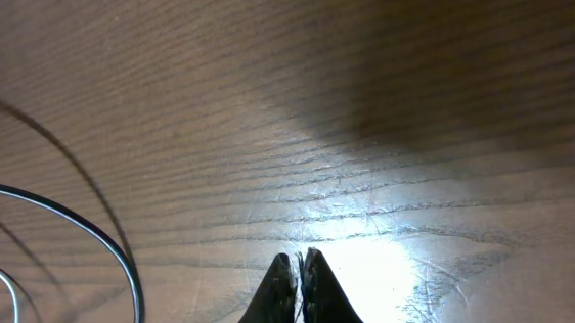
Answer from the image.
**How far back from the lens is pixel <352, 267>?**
14.7 cm

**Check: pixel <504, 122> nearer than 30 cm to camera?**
yes

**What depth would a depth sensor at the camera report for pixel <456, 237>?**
13.1 cm

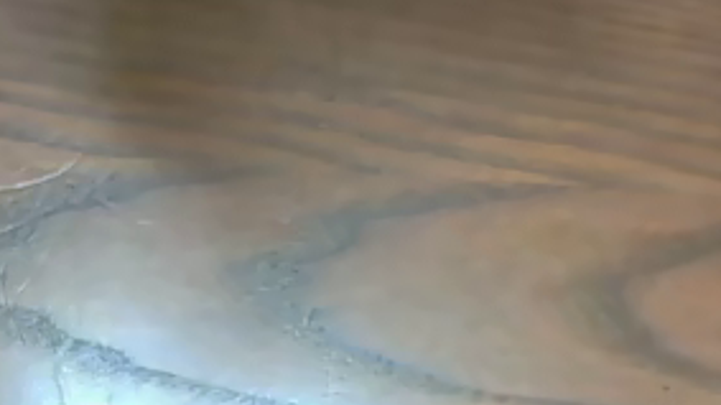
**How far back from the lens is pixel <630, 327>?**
28.0 cm

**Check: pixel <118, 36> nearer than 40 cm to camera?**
yes

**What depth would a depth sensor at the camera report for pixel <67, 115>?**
24.3 cm

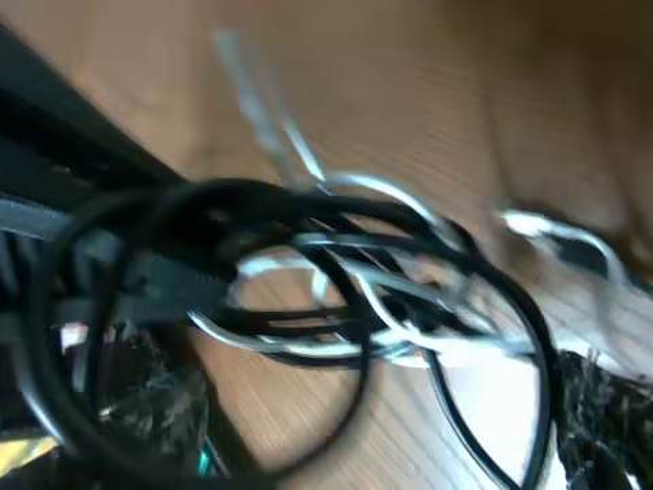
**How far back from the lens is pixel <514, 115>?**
19.1 cm

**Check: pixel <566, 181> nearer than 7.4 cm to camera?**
no

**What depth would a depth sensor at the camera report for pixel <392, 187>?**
23.8 cm

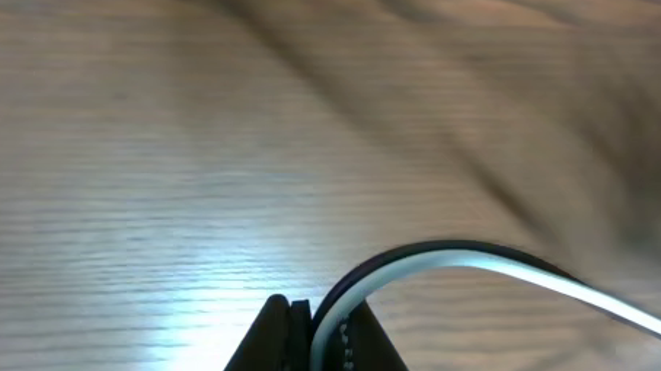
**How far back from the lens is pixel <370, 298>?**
24.2 cm

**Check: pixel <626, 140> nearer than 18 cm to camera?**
no

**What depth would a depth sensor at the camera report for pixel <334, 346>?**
8.5 cm

